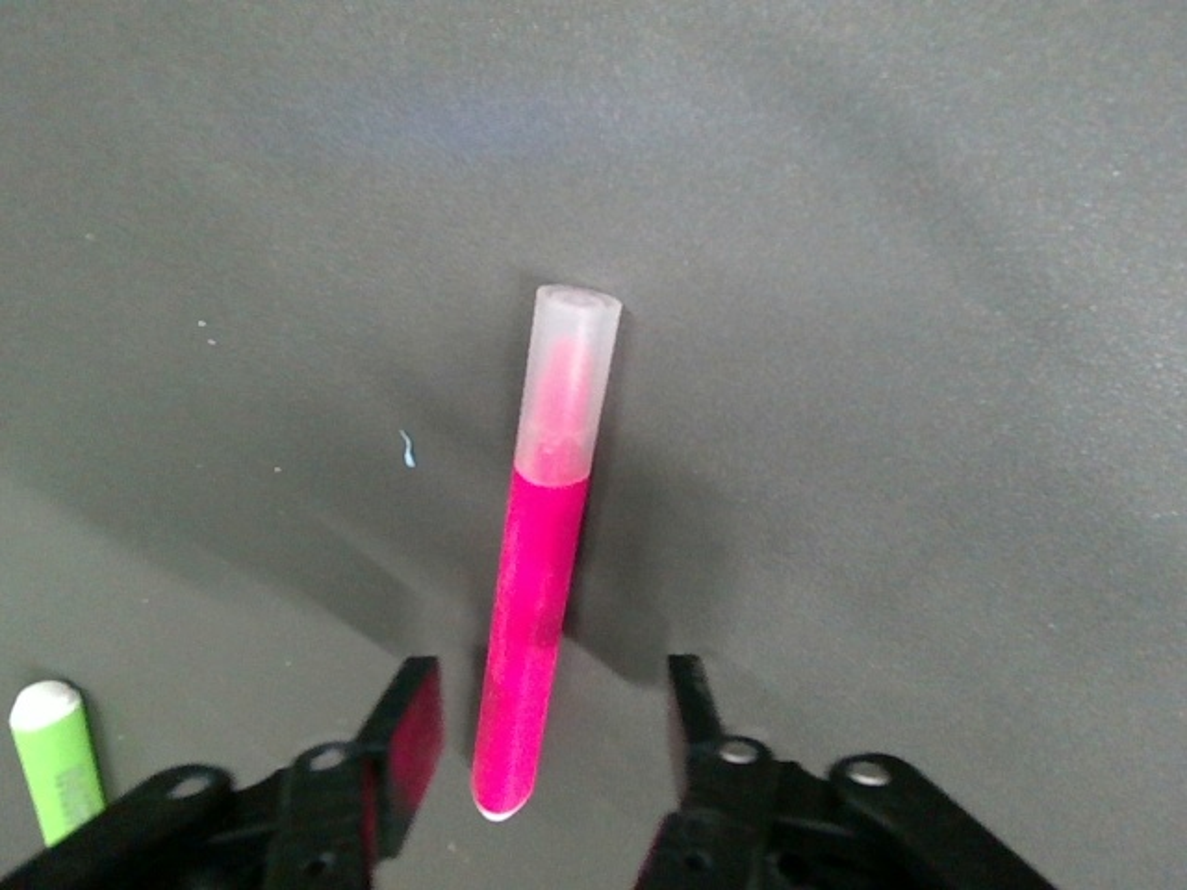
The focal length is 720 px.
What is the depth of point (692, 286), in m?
0.130
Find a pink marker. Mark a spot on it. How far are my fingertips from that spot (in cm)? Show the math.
Where the fingertips would meet: pixel (554, 724), depth ~ 16.4 cm
Pink marker: pixel (536, 620), depth ~ 15.3 cm
Forward = object depth - fingertip depth = 15.3 - 16.4 = -1.1 cm
Right of the fingertips ~ -0.3 cm
Down from the fingertips ~ -2.7 cm
Distance = sqrt(forward**2 + right**2 + down**2) = sqrt((-1.1)**2 + (-0.3)**2 + (-2.7)**2) = 2.9 cm
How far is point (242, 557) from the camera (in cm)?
17.4
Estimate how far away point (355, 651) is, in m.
0.180
